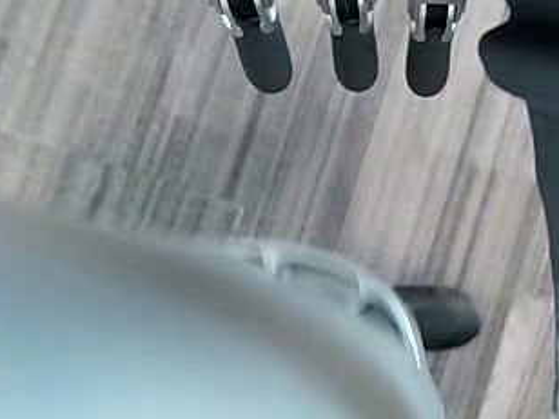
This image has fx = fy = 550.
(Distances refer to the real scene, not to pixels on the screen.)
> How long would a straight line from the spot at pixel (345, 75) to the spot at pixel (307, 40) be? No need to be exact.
around 354 millimeters
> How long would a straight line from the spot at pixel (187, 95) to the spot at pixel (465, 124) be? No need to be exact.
around 268 millimeters
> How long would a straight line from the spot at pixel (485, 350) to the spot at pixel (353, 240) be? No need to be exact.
around 174 millimeters
